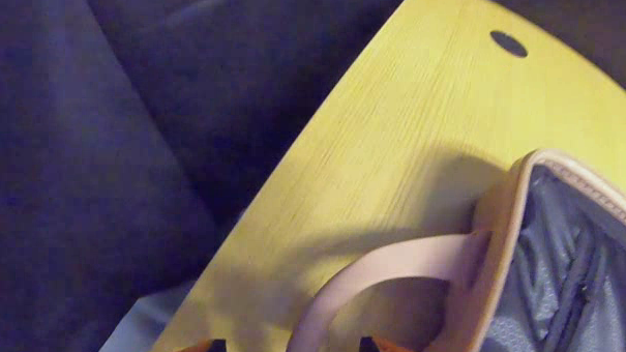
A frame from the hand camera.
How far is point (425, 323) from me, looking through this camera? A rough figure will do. Approximately 16 cm
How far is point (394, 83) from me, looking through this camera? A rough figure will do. Approximately 24 cm
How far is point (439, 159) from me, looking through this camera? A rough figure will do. Approximately 21 cm
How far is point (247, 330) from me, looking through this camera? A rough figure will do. Approximately 14 cm
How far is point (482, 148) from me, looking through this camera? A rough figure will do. Approximately 22 cm
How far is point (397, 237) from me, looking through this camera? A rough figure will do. Approximately 18 cm
